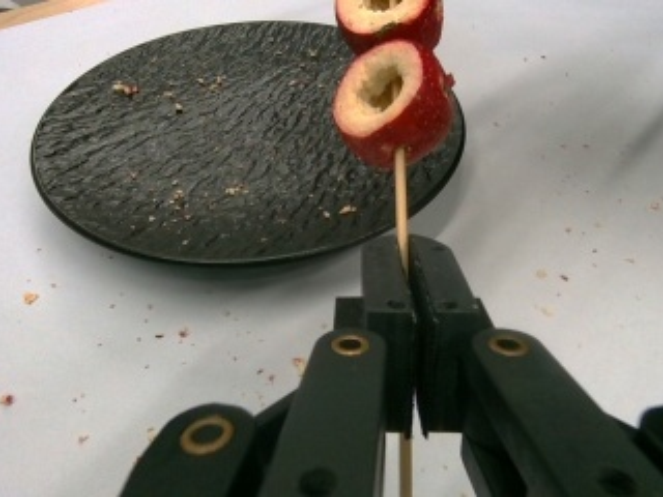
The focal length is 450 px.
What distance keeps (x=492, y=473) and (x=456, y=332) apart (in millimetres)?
22

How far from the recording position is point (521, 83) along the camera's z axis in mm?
291

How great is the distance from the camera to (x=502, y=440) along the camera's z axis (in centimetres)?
6.0

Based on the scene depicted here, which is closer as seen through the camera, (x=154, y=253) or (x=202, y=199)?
(x=154, y=253)

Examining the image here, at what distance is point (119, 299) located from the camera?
18.2cm

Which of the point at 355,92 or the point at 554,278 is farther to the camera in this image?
the point at 554,278

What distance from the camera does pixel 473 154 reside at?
0.242m

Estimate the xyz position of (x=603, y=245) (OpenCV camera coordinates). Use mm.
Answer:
(124, -1, 196)

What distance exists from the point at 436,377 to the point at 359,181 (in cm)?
14.1

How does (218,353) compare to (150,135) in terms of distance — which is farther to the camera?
(150,135)

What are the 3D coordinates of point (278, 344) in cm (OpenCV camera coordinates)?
(-1.9, 3.6, 16.8)

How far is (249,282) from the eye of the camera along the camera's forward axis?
0.610 ft

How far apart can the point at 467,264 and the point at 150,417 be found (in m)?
0.134

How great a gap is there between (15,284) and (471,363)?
0.624ft

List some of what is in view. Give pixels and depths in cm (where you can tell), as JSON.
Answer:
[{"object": "skewer", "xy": [398, 201]}, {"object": "plate", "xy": [175, 156], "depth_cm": 22.5}]

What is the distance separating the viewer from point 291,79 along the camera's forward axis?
0.272 m

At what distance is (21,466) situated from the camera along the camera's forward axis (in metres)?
0.142

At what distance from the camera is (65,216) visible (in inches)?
7.09
